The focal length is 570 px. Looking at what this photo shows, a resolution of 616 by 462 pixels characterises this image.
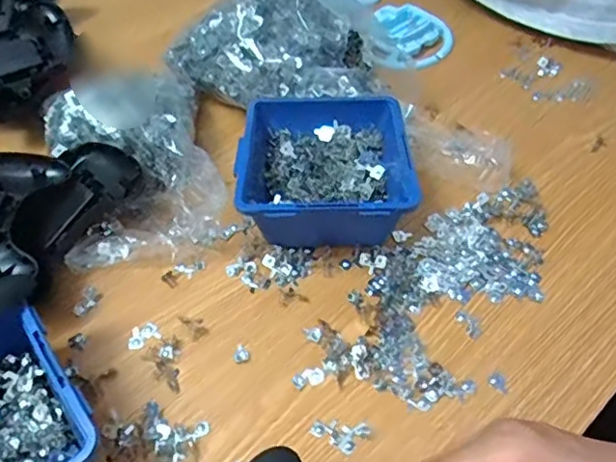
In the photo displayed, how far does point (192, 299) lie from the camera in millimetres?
403

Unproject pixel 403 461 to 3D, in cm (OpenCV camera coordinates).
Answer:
(5.5, 13.3, 33.3)

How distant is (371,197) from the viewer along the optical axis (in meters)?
0.431

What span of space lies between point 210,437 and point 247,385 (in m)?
0.038

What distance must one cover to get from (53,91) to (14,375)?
26.0 centimetres

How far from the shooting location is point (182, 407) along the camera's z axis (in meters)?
0.355

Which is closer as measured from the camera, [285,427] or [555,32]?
[285,427]

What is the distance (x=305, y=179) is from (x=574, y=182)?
0.228 m

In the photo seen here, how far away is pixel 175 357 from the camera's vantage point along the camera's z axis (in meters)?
0.377

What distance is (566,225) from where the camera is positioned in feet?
1.455

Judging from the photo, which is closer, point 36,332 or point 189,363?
point 36,332

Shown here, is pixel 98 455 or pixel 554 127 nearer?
pixel 98 455

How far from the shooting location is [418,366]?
366 millimetres

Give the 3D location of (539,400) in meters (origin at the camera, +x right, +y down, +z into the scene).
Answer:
(0.142, 0.105, 0.353)

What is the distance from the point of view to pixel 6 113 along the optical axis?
1.581 ft

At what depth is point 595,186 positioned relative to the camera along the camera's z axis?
1.559 feet

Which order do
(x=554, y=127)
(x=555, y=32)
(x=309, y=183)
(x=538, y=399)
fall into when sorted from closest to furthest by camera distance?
(x=538, y=399) < (x=309, y=183) < (x=554, y=127) < (x=555, y=32)

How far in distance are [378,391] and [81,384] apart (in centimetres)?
18.7

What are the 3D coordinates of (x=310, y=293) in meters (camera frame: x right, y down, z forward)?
(0.002, 0.044, 0.405)

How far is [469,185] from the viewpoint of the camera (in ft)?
1.520

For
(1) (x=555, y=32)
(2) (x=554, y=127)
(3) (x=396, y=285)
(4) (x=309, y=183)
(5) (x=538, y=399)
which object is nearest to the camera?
(5) (x=538, y=399)

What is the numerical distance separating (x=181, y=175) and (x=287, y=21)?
174mm

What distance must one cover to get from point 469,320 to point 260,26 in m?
0.292
